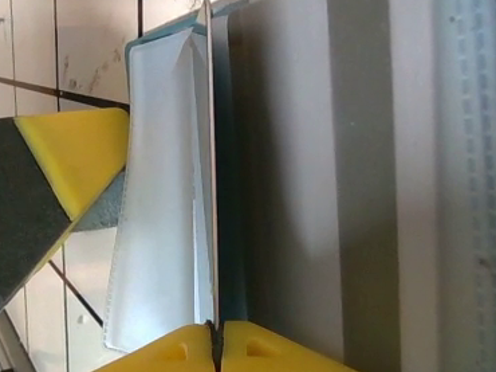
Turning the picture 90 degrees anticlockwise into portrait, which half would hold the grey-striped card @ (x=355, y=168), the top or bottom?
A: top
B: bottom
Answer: A
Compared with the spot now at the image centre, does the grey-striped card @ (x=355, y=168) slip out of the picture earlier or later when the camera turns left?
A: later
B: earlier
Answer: B
